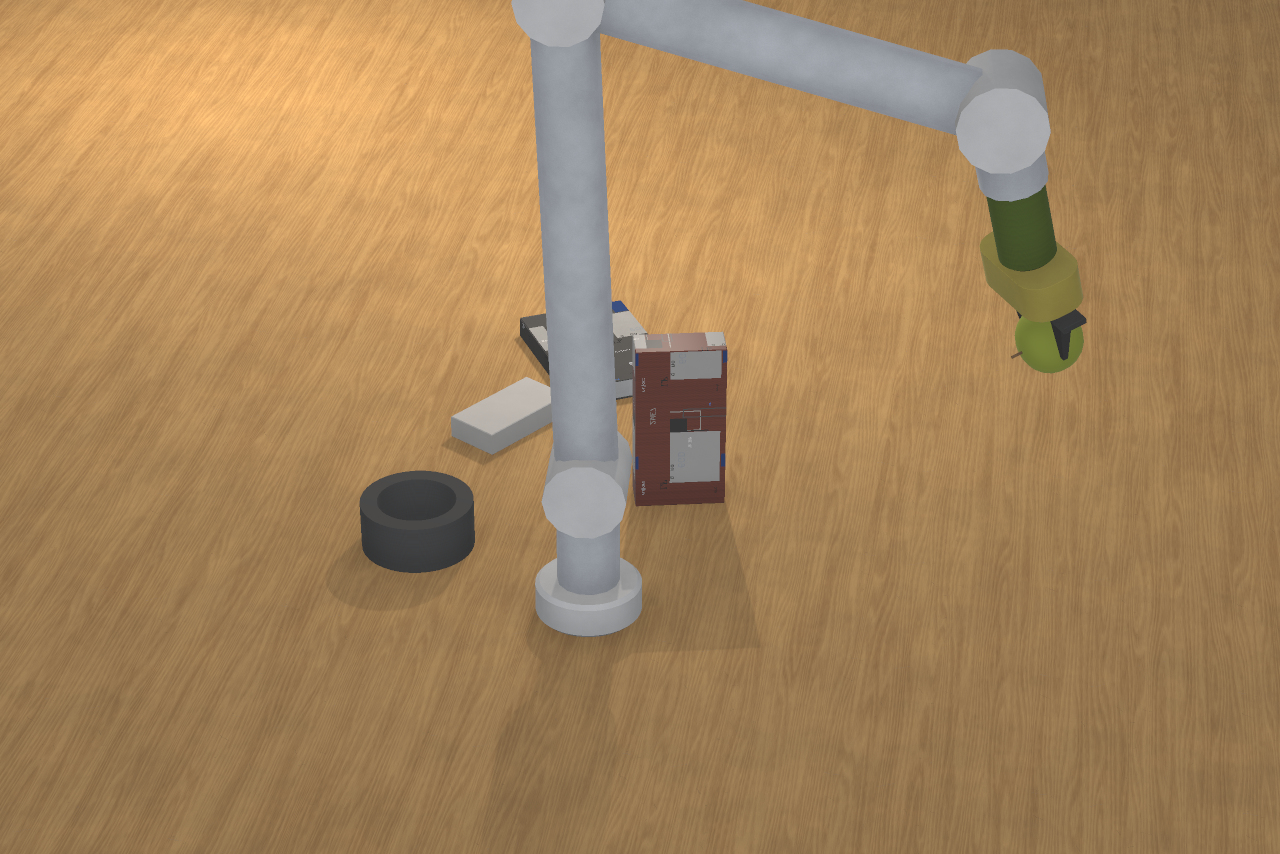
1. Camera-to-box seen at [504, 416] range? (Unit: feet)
From the lens, the box seen at [504, 416] is about 9.3 ft away.
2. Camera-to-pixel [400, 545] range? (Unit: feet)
From the lens, pixel [400, 545] is about 8.6 ft away.
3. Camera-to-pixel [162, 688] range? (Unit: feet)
From the lens, pixel [162, 688] is about 8.1 ft away.
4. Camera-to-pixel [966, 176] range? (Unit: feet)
From the lens, pixel [966, 176] is about 11.2 ft away.
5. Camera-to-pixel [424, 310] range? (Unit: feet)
From the lens, pixel [424, 310] is about 10.2 ft away.
